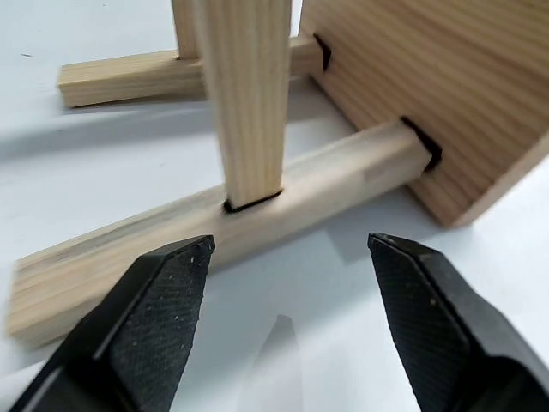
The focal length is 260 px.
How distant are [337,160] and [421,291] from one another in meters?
0.092

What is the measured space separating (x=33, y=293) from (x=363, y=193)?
0.159 meters

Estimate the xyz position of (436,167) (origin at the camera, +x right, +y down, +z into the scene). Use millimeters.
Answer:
(89, -33, 153)

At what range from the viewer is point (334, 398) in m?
0.105

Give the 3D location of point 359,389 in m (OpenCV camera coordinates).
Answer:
(0.031, 0.068, 0.107)

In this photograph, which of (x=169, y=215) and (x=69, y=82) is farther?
(x=69, y=82)

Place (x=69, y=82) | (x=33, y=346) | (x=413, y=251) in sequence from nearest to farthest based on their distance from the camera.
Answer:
(x=413, y=251) < (x=33, y=346) < (x=69, y=82)

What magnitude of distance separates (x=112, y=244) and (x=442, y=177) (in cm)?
17.6

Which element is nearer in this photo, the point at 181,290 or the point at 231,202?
the point at 181,290

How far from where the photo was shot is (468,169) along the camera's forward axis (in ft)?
0.449

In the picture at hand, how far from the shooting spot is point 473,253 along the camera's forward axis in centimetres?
14.5

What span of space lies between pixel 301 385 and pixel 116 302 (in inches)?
3.26

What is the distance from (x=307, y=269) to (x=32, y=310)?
4.61 inches

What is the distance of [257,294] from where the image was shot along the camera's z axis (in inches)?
4.99

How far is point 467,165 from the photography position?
136 millimetres

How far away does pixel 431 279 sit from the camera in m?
0.062

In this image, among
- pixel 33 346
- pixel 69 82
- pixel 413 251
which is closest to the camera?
pixel 413 251

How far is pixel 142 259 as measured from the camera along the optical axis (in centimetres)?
7.0

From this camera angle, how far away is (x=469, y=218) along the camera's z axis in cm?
15.3

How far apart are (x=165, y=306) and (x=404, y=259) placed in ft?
0.211

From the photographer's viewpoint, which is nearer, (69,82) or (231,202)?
(231,202)

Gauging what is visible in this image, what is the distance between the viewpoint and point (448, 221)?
156mm

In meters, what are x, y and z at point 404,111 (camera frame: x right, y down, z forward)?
(0.074, -0.070, 0.161)
